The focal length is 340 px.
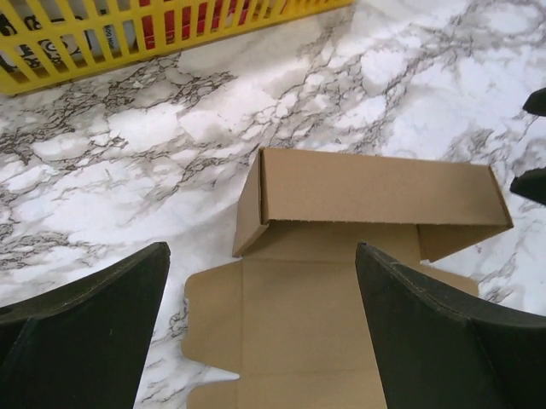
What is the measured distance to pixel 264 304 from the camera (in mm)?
272

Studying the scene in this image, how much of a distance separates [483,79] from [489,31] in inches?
3.43

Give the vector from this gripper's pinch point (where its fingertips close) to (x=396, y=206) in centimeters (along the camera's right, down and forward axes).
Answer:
(8.4, -2.0, 6.5)

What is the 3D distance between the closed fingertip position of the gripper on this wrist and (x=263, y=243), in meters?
0.137

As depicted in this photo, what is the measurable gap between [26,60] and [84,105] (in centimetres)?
5.1

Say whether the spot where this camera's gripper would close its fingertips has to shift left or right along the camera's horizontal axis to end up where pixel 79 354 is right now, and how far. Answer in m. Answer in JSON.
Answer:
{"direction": "left", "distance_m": 0.042}

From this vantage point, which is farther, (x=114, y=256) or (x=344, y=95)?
(x=344, y=95)

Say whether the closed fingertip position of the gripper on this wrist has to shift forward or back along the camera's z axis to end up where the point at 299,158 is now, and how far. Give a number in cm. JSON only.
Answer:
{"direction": "forward", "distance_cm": 6.2}

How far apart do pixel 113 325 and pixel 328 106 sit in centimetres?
30.0

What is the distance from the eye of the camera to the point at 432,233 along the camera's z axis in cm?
30.5

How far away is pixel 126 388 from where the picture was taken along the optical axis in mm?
107

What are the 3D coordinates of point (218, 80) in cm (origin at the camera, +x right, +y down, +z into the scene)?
(-5.4, -12.3, 31.9)

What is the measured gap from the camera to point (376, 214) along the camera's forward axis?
0.684 ft

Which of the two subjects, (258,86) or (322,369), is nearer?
(322,369)

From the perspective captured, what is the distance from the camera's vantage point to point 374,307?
12.4 cm

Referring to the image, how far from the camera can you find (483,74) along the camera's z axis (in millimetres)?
419

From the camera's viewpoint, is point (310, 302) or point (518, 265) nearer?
point (310, 302)

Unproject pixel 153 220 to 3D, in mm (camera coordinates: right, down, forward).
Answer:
(-98, 9, 268)

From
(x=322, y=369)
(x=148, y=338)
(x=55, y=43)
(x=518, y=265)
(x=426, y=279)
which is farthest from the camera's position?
(x=518, y=265)

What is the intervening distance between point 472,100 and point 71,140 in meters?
0.432

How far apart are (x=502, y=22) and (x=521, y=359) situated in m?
0.568

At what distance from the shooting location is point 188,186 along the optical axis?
0.930 ft

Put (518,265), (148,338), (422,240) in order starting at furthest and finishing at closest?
1. (518,265)
2. (422,240)
3. (148,338)

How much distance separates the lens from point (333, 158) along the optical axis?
21.8 cm

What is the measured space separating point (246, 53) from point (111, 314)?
30.5cm

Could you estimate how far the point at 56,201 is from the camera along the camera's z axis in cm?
25.4

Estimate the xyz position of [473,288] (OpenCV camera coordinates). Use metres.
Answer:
(0.195, 0.078, 0.324)
